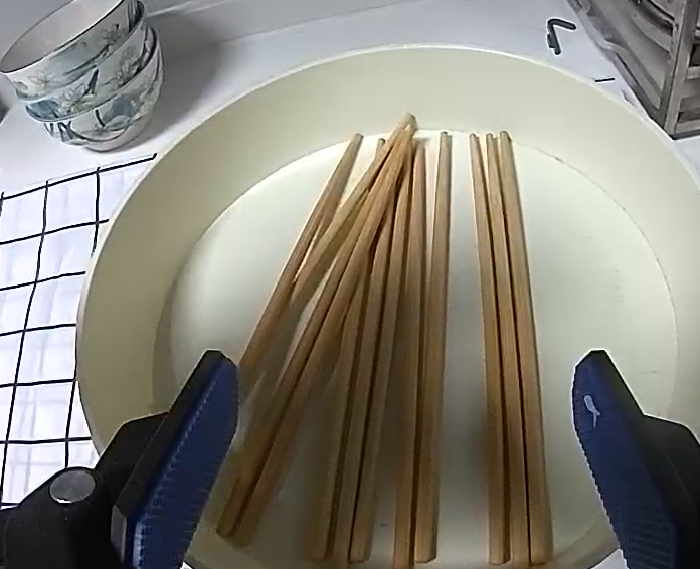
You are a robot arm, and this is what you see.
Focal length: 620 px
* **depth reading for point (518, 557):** 22.6 cm
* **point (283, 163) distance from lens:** 37.3 cm
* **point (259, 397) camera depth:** 29.5 cm
